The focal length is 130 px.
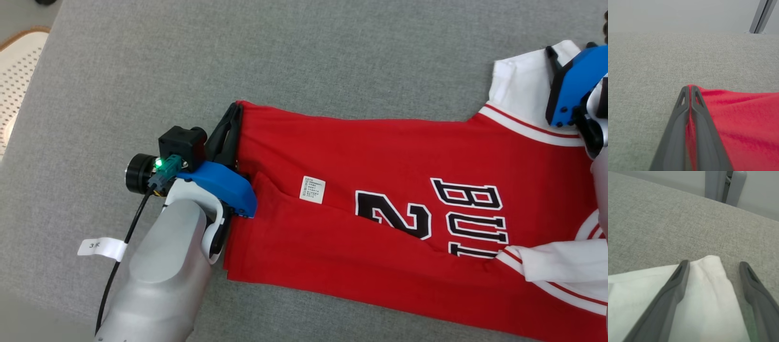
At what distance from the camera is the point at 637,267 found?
4.53 inches

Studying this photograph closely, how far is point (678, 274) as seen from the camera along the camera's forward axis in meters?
0.092

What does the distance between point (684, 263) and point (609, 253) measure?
2.65 inches

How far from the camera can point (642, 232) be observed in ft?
0.443

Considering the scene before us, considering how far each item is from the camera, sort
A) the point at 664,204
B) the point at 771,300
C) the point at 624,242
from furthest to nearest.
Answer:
the point at 664,204
the point at 624,242
the point at 771,300

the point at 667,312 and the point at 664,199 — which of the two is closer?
the point at 667,312

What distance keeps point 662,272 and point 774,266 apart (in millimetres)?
103

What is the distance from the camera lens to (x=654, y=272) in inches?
4.30

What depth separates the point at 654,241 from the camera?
0.426 feet

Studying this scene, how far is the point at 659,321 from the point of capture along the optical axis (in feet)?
0.212

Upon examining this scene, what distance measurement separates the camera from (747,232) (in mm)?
134

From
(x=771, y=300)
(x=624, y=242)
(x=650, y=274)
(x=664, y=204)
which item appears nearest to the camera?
(x=771, y=300)

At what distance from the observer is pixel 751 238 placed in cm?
13.1

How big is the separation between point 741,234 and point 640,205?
0.383 ft

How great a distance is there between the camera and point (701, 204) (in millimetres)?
158

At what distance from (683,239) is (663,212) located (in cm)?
4.4

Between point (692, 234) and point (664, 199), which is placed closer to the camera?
point (692, 234)

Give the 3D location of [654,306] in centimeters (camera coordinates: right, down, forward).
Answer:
(-2.0, 2.6, 7.0)

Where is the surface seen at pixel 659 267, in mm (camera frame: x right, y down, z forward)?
(-28, 9, 114)

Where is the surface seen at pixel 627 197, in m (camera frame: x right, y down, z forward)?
(-0.074, -0.067, 0.160)

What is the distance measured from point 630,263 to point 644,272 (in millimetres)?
18

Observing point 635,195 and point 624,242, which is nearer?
point 624,242

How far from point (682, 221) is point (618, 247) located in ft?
0.213
